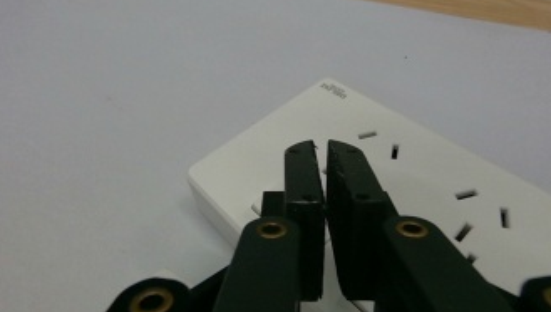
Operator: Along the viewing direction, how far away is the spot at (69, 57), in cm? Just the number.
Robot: 26.9
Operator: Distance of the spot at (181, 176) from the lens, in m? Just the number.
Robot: 0.179
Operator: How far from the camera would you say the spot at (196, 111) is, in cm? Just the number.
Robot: 21.1
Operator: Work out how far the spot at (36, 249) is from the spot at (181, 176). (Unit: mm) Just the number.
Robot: 68
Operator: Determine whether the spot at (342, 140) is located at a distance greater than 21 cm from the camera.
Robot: no
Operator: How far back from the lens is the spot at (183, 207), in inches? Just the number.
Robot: 6.6
